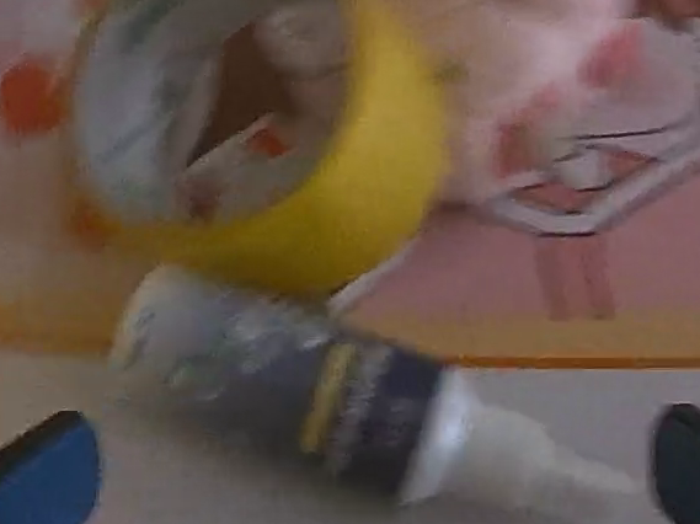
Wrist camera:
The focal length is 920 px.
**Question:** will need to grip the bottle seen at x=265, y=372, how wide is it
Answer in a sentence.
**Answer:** It's about 0.031 m across.

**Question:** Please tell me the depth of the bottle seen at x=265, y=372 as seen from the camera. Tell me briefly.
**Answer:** 0.187 m from the camera.

